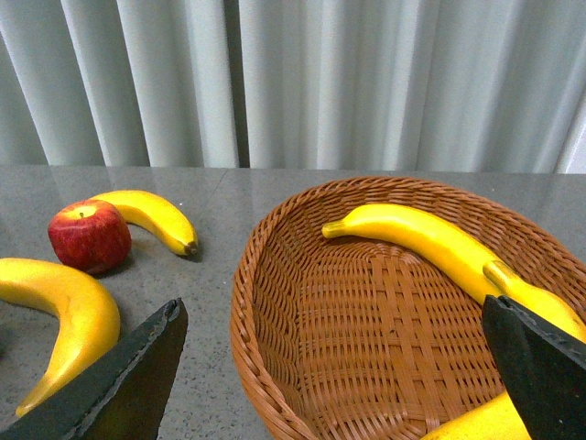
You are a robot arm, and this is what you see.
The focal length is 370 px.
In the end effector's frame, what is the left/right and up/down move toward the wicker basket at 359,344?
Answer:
Right 1.7 inches, down 5.8 inches.
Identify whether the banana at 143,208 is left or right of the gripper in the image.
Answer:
Left.
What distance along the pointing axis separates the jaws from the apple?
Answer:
8.5 inches.
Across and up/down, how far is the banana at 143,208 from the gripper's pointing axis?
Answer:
Left 7.2 inches, down 5.0 inches.
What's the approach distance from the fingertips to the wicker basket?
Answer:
4.7 inches.
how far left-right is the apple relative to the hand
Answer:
Left 8.0 inches.
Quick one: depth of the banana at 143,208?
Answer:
16.7 inches.
